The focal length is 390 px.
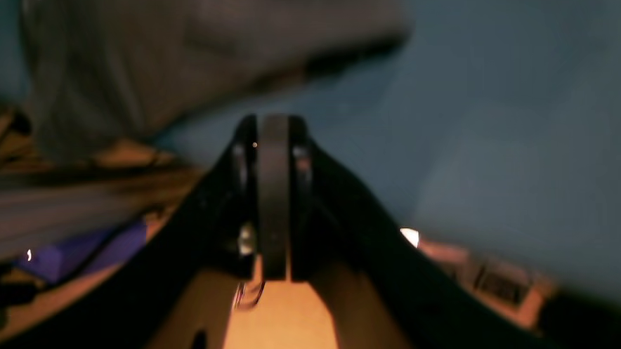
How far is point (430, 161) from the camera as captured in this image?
0.606 ft

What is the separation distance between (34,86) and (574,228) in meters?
0.315

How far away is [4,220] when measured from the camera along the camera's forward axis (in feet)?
0.995

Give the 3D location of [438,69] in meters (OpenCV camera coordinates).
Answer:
(0.059, -0.049, 0.184)

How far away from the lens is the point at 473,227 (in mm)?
187

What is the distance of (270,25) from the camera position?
0.202 metres

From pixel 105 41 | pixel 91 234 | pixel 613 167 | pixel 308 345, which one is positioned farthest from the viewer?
pixel 308 345

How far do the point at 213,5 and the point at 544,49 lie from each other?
0.539 feet

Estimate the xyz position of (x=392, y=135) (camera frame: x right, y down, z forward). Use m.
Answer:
(0.039, -0.019, 0.191)

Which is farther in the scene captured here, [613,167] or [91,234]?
[91,234]

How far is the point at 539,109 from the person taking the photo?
0.583ft

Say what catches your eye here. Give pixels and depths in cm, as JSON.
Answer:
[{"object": "T-shirt", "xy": [182, 16], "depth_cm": 21.2}]

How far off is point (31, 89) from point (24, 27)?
4.3cm

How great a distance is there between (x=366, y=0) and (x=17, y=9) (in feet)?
0.773

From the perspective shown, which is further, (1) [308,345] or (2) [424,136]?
(1) [308,345]

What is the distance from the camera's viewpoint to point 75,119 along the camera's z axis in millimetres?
233

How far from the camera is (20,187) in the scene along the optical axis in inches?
12.32

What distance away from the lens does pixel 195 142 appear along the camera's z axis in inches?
8.77
